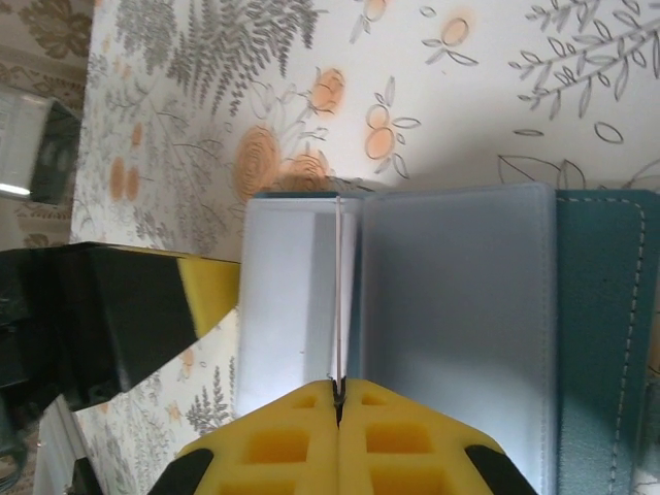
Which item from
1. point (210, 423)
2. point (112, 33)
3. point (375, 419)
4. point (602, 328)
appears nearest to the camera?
point (375, 419)

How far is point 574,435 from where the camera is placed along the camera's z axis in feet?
0.313

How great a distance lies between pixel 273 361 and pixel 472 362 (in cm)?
8.3

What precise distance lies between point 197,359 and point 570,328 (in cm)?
20.8

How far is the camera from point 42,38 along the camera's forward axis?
0.453 meters

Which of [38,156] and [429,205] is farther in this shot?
[38,156]

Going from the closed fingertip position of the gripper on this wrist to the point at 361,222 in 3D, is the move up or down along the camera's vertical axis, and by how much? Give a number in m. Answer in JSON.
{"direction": "up", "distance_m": 0.044}

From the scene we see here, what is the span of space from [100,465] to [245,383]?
0.306 m

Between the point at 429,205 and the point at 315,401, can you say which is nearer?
the point at 315,401

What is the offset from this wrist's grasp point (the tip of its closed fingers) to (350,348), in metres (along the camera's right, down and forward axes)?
(0.005, -0.001, 0.044)

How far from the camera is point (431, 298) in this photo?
4.65 inches

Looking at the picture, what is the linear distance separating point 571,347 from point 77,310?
0.170 metres

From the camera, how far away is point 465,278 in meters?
0.111

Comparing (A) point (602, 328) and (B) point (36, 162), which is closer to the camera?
(A) point (602, 328)

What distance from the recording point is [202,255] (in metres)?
0.240

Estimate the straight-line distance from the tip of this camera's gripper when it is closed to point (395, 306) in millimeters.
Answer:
42

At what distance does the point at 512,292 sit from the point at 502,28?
76mm

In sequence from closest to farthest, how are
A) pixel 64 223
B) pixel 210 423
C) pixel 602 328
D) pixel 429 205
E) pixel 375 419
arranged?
pixel 375 419 → pixel 602 328 → pixel 429 205 → pixel 210 423 → pixel 64 223

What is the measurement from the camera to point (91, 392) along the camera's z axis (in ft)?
0.530

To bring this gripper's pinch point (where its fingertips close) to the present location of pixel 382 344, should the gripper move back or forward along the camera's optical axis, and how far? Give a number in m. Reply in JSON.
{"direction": "forward", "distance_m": 0.037}

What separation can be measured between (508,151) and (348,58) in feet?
0.259

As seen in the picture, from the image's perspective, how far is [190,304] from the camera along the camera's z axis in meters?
0.168

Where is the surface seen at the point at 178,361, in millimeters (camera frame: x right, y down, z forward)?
(-100, 74, 260)

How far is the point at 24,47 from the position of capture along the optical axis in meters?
0.445

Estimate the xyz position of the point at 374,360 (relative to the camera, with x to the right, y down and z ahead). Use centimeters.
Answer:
(1.4, 3.7, 13.2)

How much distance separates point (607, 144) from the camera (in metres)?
0.097

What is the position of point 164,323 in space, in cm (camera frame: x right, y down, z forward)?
(-6.9, 3.1, 16.5)
